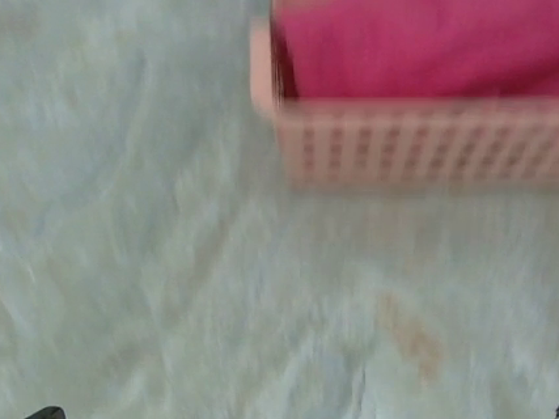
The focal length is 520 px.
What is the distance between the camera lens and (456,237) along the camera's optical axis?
0.309 m

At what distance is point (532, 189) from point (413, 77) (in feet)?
0.368

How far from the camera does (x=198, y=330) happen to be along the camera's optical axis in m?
0.289

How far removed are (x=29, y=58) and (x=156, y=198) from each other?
0.532 feet

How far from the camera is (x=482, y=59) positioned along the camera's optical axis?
11.47 inches

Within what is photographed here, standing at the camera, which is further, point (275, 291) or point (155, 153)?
point (155, 153)

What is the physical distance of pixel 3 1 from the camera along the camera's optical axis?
42.6 cm

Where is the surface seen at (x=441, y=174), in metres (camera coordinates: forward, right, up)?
(0.313, 0.099, 0.021)

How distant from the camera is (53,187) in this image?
34.0 centimetres

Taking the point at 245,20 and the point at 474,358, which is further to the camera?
the point at 245,20

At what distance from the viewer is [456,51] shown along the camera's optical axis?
285 mm

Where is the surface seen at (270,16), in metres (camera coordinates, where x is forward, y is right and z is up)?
(0.287, -0.005, 0.104)

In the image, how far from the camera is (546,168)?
30.6cm

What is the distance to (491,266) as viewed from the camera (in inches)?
11.76

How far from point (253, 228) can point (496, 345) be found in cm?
15.7

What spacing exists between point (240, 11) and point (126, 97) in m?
0.113

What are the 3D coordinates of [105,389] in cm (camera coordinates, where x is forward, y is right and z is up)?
(27.6, -9.4, -9.7)

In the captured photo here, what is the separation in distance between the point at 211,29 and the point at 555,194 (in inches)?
10.72

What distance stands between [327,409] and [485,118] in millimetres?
170

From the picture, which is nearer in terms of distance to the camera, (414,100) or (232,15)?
(414,100)

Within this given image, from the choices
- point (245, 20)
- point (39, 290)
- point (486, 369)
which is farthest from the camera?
point (245, 20)

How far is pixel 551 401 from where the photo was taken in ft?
0.853

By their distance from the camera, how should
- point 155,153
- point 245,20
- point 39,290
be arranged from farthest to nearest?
1. point 245,20
2. point 155,153
3. point 39,290
